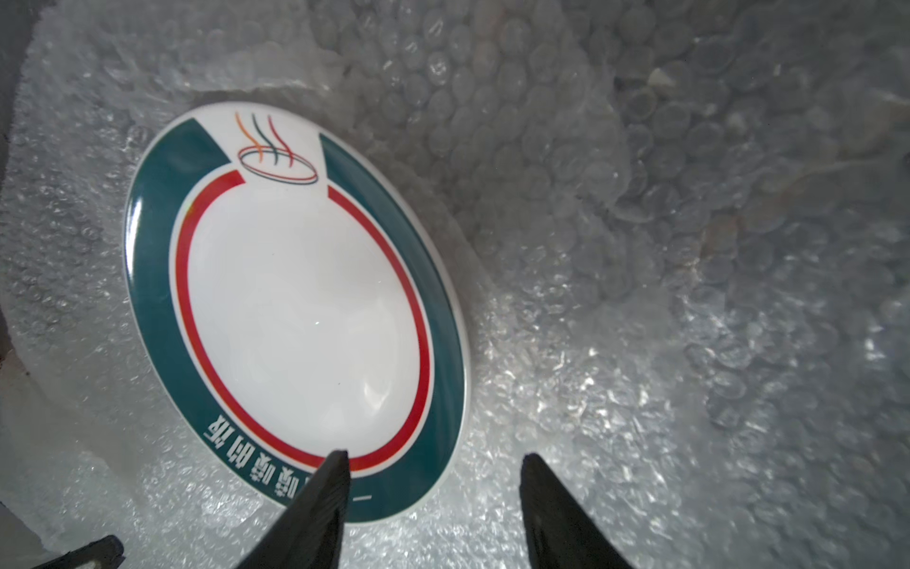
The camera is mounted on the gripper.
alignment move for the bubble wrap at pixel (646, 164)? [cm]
right: 6.3 / up: 7.5
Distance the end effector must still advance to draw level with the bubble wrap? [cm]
4.3
